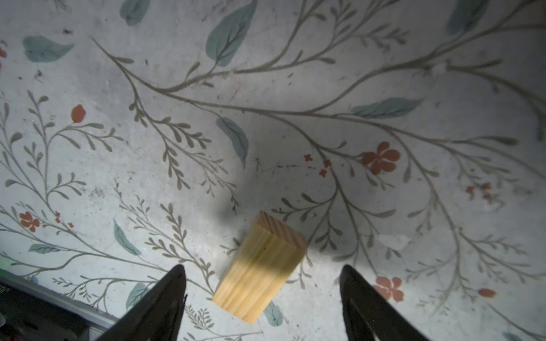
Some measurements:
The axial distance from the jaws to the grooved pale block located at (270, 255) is 7 millimetres.
